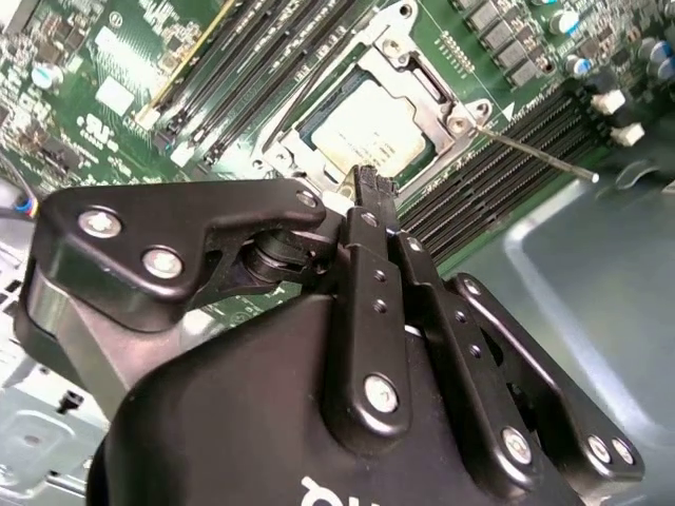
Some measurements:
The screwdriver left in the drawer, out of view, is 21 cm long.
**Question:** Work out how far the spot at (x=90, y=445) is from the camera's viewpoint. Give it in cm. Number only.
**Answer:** 18.9

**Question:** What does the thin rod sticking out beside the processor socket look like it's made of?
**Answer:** Metal

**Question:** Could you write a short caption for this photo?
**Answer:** A black robotic gripper reaches toward a processor socket on a green circuit board.

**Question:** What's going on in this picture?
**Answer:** A black multi-fingered robot gripper is held over a computer motherboard, with its fingertips close to the processor and rows of memory slots on either side.

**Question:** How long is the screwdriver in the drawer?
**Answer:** The screwdriver in the drawer is 21 cm long.

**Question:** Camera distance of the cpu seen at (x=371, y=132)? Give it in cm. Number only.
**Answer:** 19.0

